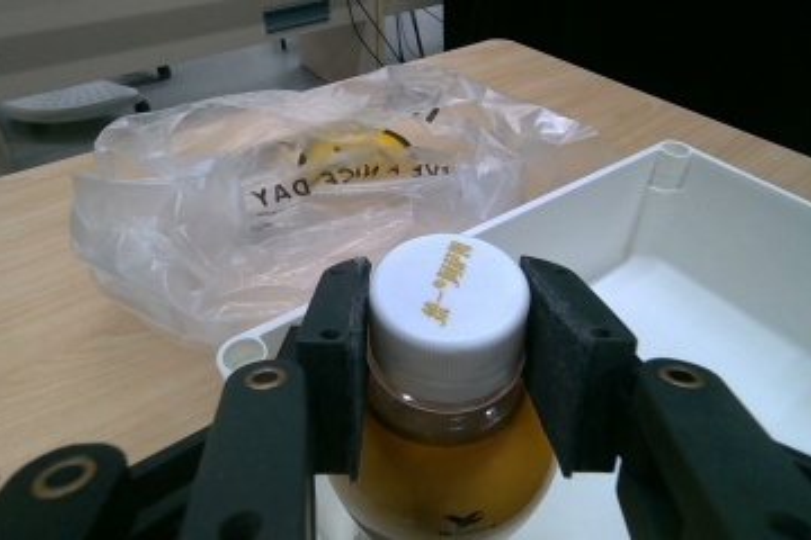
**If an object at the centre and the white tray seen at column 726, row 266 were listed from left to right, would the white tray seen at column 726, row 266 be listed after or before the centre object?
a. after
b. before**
a.

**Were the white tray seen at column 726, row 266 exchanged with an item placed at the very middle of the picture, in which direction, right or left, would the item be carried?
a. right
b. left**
a.

